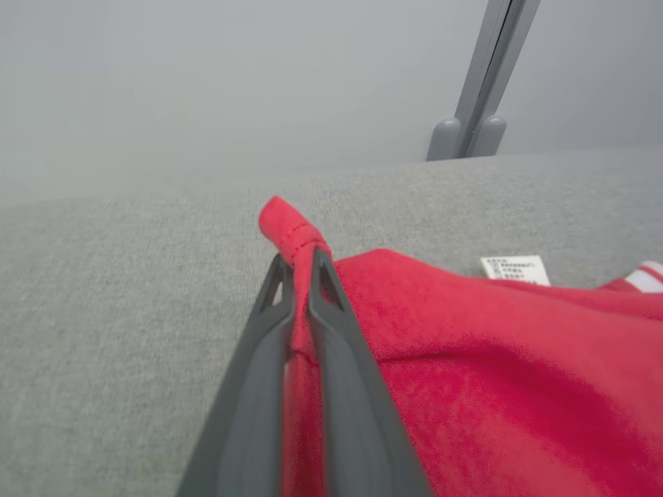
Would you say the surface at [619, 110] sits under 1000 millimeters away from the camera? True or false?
true
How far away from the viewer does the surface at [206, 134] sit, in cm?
47.8 centimeters
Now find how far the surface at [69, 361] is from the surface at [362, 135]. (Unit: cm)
46.5 centimeters
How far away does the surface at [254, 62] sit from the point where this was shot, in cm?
40.9 centimeters
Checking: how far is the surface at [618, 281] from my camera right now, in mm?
157 millimeters
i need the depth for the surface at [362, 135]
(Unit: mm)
514 millimeters
